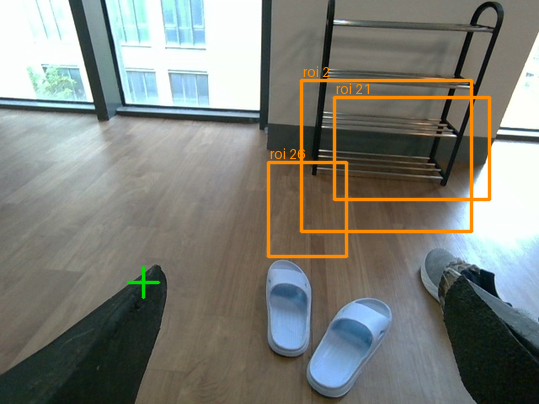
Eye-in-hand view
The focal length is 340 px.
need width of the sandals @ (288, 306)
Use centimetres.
About 8.8 centimetres.

